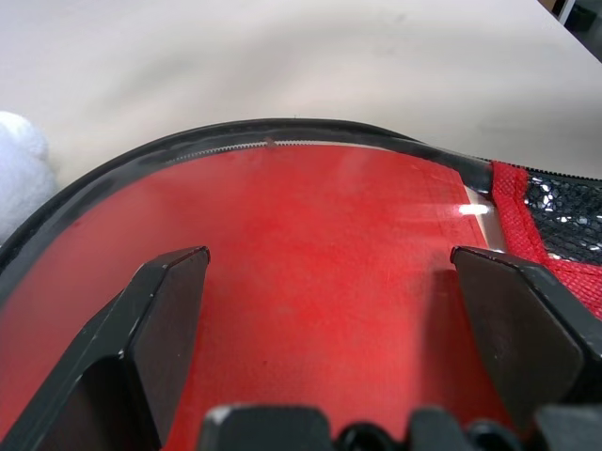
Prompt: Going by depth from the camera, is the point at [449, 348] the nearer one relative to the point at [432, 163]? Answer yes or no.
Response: Yes

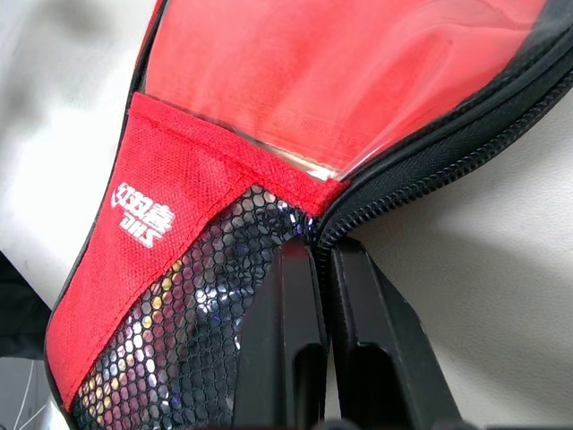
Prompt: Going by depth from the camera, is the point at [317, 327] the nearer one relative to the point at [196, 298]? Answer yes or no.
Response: Yes

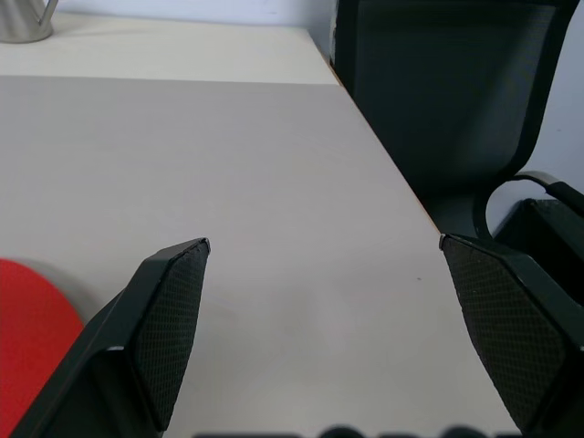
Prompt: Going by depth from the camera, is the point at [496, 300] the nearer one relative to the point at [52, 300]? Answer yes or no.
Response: Yes

